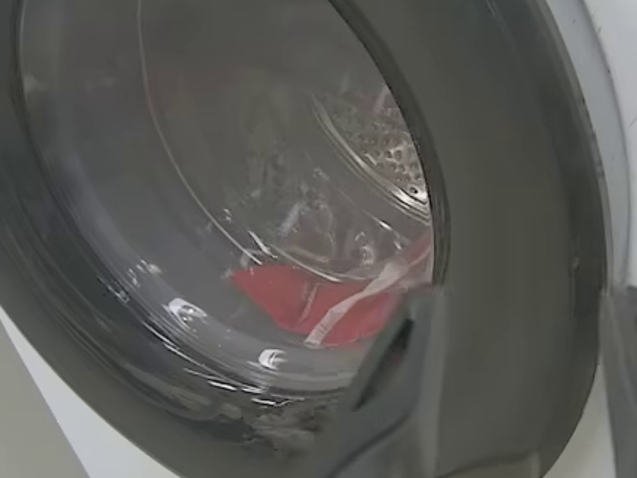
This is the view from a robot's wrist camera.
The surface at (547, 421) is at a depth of 312 millimeters.
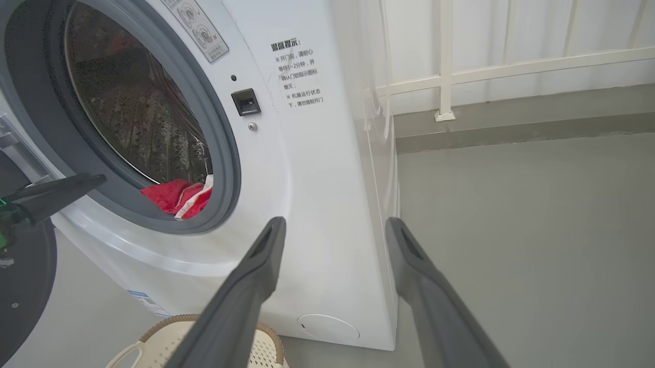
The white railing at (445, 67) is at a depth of 774 millimeters.
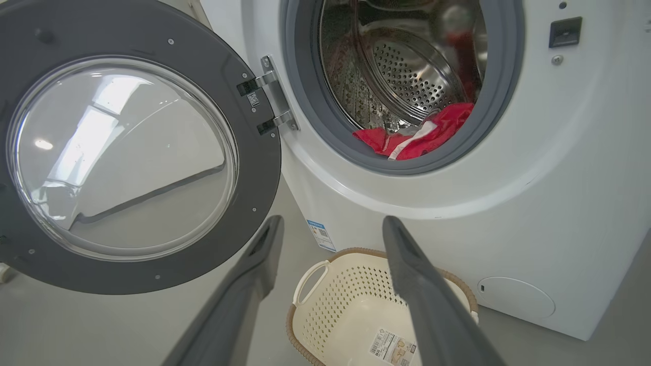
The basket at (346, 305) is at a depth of 519 millimeters.
